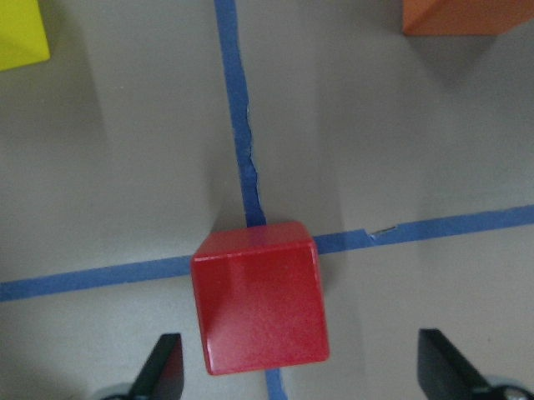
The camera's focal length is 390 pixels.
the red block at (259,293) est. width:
4.9 cm
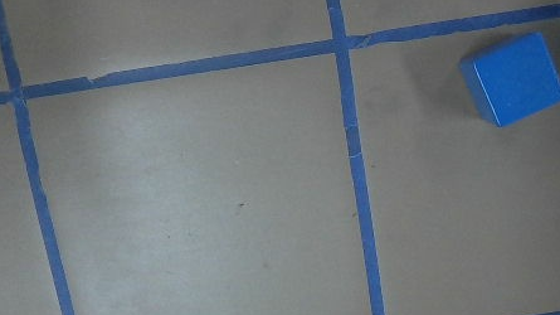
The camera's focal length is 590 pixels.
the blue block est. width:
5.7 cm
